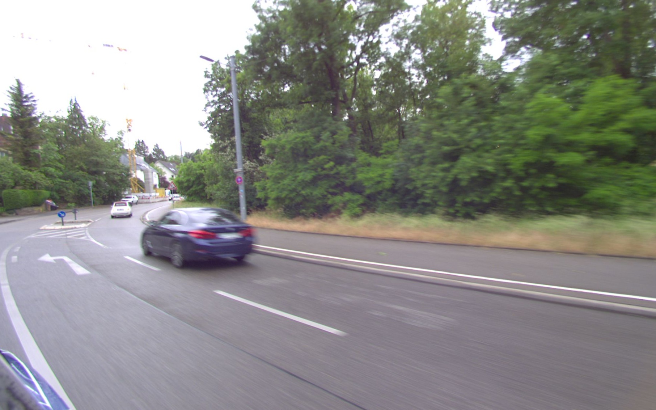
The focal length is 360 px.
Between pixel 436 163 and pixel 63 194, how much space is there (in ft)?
178

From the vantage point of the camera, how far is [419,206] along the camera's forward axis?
17.4 m

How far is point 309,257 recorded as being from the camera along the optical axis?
9.94 m

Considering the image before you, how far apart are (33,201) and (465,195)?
4691 centimetres

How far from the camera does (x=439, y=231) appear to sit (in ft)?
35.0

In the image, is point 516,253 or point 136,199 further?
point 136,199

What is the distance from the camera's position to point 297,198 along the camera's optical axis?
1992 cm

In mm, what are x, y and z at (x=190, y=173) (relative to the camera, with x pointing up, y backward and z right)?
(3496, -41585, -15968)

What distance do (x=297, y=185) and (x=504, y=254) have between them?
12.9 metres

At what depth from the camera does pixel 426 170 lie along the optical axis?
56.5 feet

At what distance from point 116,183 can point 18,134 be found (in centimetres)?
1633

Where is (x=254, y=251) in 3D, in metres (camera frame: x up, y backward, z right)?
(-0.98, -7.79, -1.59)

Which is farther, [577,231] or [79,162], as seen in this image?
[79,162]

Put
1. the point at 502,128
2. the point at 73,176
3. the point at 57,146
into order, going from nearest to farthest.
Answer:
the point at 502,128 < the point at 73,176 < the point at 57,146

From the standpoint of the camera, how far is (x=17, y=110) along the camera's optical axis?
47656 mm

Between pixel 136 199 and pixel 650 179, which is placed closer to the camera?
pixel 650 179

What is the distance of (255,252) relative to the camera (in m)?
7.90

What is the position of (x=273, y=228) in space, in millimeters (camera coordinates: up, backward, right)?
(-518, -8117, -1237)

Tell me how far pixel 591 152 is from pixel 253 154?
30.2 metres

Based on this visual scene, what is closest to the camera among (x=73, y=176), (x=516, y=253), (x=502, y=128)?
(x=516, y=253)

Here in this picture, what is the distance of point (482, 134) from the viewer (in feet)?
45.3

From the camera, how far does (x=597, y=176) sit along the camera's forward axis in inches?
460

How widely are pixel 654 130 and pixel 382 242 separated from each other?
12320mm
